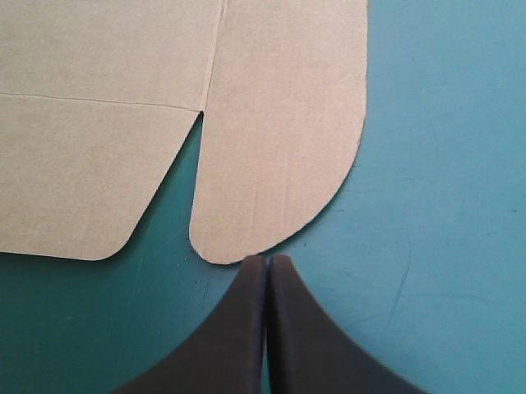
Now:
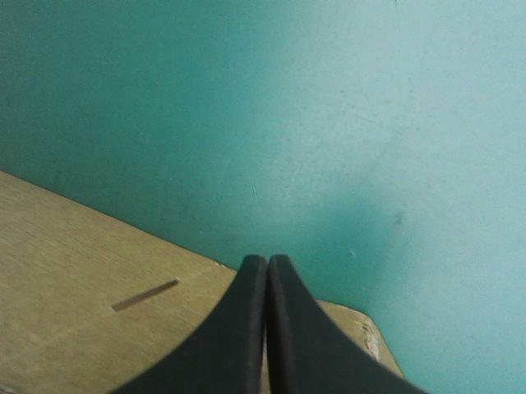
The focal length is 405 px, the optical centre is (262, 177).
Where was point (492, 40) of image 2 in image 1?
out of view
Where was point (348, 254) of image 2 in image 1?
out of view
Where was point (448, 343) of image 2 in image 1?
out of view
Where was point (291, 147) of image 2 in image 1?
out of view
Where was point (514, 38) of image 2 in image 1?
out of view
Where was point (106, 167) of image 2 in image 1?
out of view
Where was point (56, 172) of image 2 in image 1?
out of view
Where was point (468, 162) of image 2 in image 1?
out of view
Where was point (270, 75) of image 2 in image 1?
out of view
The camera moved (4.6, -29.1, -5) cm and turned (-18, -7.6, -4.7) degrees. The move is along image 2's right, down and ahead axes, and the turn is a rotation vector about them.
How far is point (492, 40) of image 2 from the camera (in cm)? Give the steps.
In image 1: out of view, so can't triangulate
Depth ~ 25.3 cm
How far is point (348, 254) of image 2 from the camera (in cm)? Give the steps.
In image 1: out of view, so can't triangulate
Depth ~ 26.6 cm
